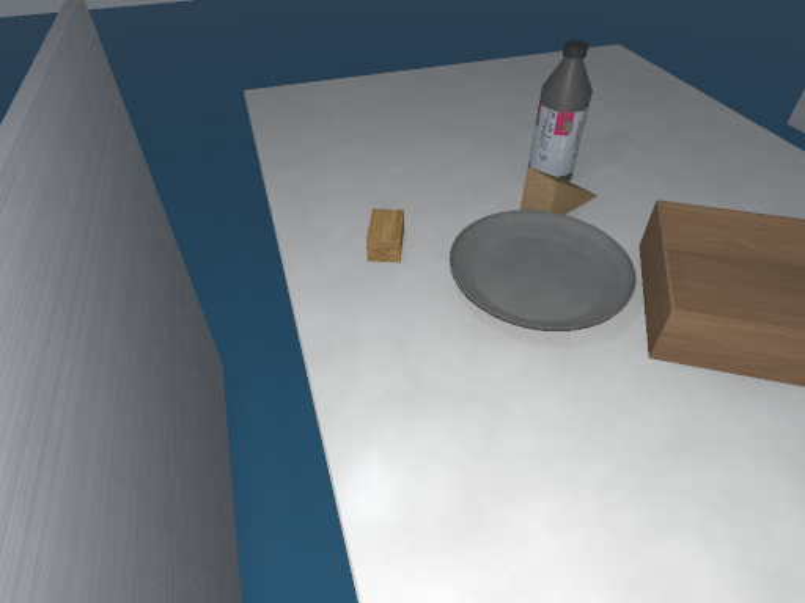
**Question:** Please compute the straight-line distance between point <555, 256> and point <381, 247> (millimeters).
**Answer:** 218 mm

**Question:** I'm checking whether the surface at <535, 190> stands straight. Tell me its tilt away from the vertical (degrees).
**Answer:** 0°

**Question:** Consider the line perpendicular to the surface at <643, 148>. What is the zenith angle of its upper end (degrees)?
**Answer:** 0°

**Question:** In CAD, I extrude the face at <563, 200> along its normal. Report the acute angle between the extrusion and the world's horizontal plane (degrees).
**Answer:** 0°

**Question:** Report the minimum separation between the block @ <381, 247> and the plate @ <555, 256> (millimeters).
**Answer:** 60 mm

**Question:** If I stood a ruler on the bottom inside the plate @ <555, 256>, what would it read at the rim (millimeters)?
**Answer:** 22 mm

